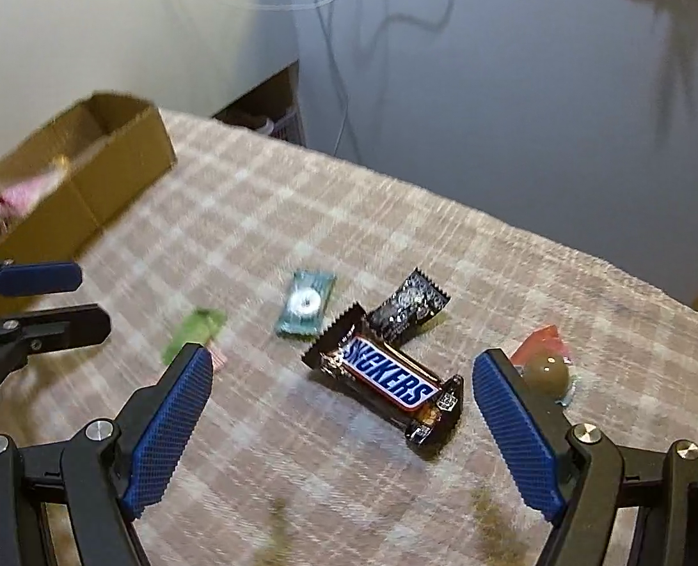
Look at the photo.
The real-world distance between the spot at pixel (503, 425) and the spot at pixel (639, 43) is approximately 586 millimetres.
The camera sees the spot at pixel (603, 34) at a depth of 389 millimetres.
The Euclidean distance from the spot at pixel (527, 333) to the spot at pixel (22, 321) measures 253 millimetres.
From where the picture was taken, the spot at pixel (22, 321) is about 123 millimetres away.
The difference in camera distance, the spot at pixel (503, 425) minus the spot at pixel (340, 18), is -528 millimetres.
